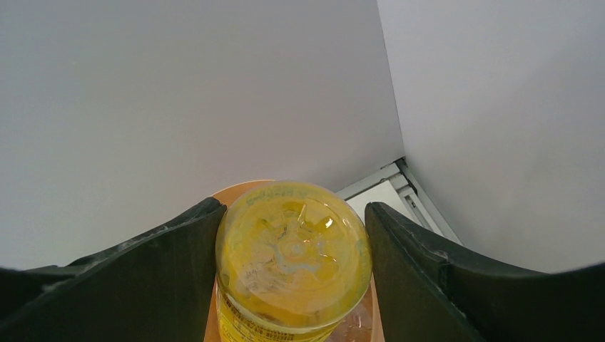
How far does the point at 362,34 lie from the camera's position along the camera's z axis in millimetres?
352

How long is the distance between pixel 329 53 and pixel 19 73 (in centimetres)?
30.2

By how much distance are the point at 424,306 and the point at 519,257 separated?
1.089ft

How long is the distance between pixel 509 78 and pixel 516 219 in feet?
0.511

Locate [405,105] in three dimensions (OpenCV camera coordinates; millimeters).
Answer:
(146, -89, 426)

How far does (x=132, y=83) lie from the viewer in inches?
12.24

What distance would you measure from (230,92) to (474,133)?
0.867ft

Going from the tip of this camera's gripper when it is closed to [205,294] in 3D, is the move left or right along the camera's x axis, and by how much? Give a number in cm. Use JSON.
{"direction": "left", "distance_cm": 3.4}

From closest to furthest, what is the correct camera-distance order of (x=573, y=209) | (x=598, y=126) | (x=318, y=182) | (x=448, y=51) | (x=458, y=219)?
(x=598, y=126) < (x=573, y=209) < (x=448, y=51) < (x=458, y=219) < (x=318, y=182)

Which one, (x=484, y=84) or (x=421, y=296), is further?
(x=484, y=84)

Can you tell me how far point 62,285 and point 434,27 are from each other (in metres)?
0.318

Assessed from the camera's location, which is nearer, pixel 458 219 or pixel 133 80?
pixel 133 80

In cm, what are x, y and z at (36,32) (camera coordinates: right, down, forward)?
(-22.0, -11.5, 25.4)

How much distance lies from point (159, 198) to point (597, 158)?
1.560 feet

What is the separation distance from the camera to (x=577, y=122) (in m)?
0.195

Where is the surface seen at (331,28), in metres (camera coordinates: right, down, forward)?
(0.034, -0.154, 0.334)

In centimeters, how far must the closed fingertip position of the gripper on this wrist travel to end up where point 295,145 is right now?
30.9

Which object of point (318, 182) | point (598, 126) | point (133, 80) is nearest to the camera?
point (598, 126)

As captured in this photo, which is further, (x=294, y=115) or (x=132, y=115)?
(x=294, y=115)

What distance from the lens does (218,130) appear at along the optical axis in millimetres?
391

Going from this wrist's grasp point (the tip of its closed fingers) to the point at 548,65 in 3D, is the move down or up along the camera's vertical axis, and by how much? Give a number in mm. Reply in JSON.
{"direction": "up", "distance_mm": 84}

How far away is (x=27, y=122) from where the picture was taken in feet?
1.008

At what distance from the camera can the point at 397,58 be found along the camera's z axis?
1.226ft

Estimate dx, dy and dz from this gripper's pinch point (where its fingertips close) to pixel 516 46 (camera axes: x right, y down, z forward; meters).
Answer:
(0.151, -0.103, 0.059)

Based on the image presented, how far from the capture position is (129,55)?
29.0 cm

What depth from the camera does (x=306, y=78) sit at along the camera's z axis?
0.373 metres

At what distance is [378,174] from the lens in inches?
21.93
